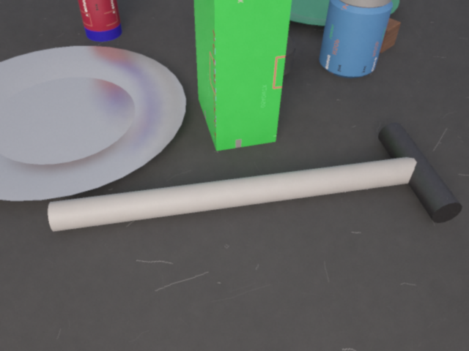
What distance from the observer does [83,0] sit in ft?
1.84

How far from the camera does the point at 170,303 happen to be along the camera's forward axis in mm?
323

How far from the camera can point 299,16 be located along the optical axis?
0.64 metres

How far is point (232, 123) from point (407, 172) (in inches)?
6.65

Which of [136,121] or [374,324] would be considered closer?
[374,324]

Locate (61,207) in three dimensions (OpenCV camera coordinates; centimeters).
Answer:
(-14.0, 2.6, 35.3)

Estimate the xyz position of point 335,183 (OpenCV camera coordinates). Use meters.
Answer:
(0.090, 0.007, 0.386)

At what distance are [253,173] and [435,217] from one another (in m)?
0.17

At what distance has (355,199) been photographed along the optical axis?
400 millimetres

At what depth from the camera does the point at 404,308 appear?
323 mm

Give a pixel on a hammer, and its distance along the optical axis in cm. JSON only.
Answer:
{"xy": [271, 189], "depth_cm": 37.7}

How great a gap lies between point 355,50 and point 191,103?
202 mm

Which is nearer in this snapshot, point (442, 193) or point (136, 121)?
point (442, 193)

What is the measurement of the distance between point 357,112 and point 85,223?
31.6 centimetres

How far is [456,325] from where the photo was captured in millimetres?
315

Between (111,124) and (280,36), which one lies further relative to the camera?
(111,124)

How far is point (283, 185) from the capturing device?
379 mm

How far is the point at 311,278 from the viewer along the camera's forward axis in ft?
1.11
